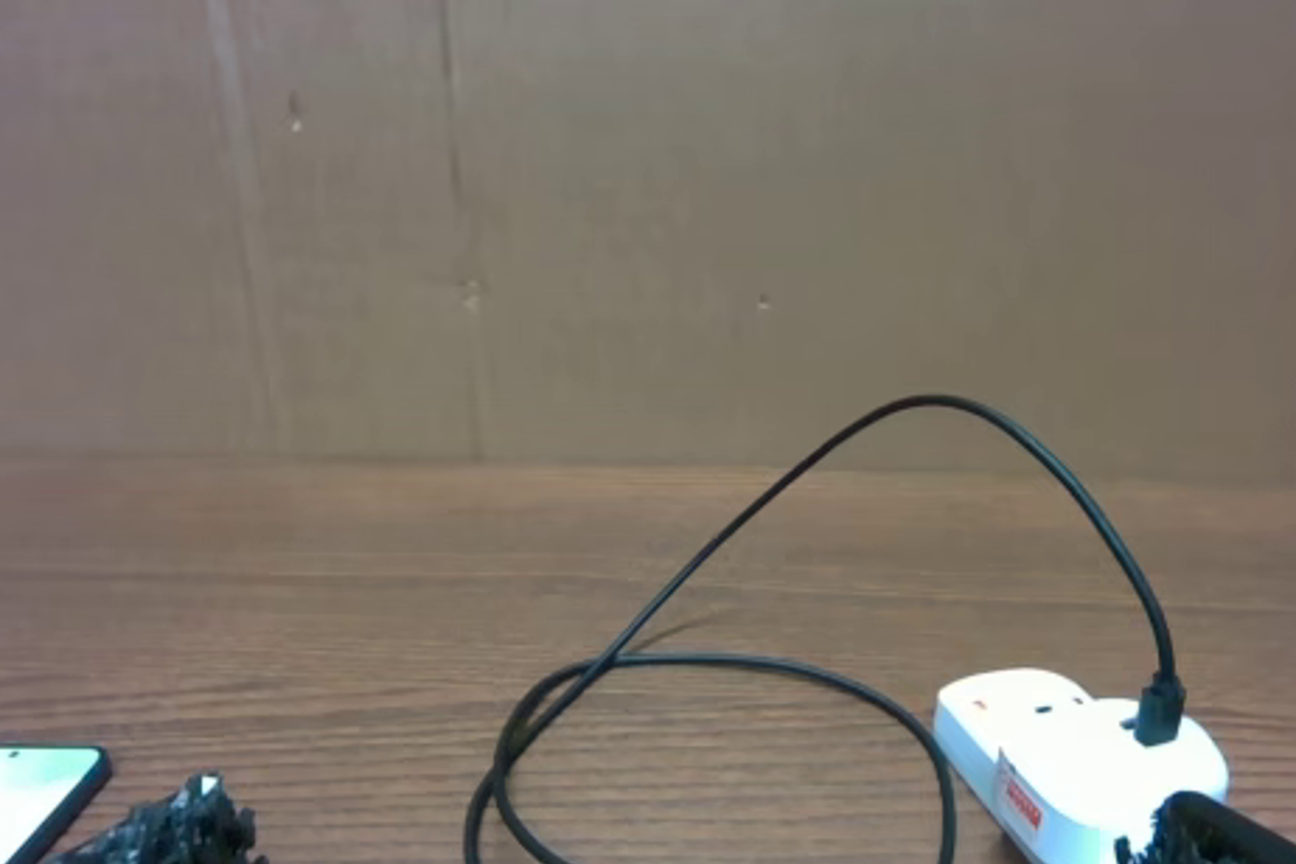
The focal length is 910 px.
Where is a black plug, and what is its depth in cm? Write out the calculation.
Position in the image: (1162, 697)
Endpoints: (1150, 744), (1170, 676)
Apparent span = sqrt((1170 - 1150)^2 + (744 - 676)^2) = 71 px
True span ≈ 2.3 cm
Depth = focal length * true span / apparent span = 910 * 2.3 / 71 = 29.5 cm
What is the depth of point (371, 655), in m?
0.431
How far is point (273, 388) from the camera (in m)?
0.626
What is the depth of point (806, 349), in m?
0.601
